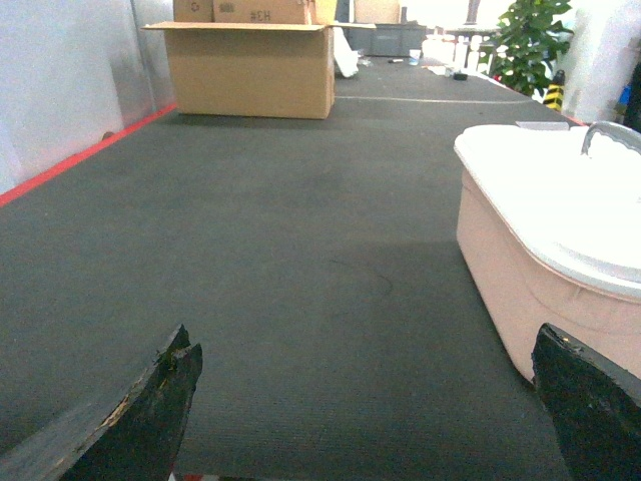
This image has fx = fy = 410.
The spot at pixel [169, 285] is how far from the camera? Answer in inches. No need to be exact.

19 inches

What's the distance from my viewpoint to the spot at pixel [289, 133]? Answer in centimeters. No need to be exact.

107 centimeters

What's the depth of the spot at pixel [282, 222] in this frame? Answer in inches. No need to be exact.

25 inches

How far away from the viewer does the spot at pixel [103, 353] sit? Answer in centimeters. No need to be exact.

39 centimeters

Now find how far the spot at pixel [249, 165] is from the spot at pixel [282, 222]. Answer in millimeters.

280 millimeters

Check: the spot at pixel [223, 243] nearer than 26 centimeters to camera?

No

